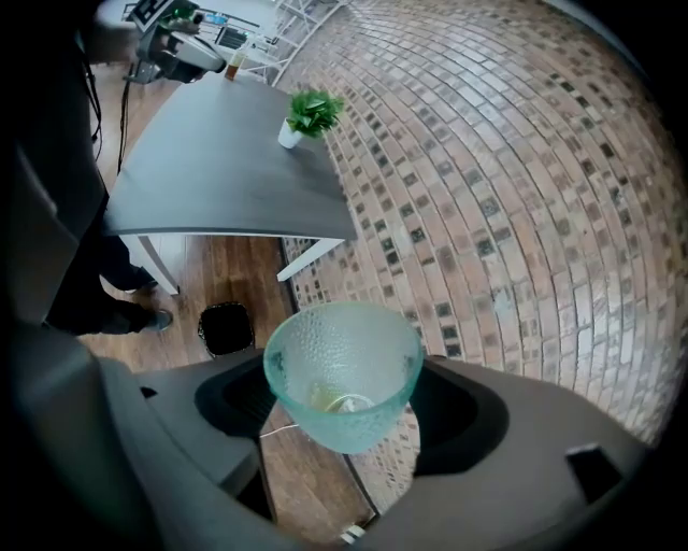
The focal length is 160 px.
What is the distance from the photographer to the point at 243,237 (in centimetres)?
107.6

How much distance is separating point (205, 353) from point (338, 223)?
103.8cm

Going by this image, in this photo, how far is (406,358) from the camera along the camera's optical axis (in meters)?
0.08

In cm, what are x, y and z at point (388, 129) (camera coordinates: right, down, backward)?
(17.9, -57.9, -53.4)

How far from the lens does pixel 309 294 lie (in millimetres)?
993

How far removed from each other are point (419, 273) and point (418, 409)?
0.51 metres

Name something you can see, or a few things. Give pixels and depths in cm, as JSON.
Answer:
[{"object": "pale green cup", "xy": [342, 354], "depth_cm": 10.2}]

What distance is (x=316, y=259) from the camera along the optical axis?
90.9 centimetres

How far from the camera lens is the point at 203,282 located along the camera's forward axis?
82.4 cm

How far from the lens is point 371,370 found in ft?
0.33

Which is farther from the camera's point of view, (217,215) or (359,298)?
(359,298)

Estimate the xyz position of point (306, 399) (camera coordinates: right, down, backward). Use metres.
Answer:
(-0.026, 0.089, -0.092)

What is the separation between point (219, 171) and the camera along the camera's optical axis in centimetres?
35.6

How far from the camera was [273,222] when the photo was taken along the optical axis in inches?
17.25

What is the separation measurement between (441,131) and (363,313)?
0.66 meters

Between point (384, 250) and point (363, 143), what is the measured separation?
501 millimetres

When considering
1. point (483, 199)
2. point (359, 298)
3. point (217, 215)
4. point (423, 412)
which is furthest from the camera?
point (359, 298)

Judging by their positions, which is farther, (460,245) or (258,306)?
(258,306)
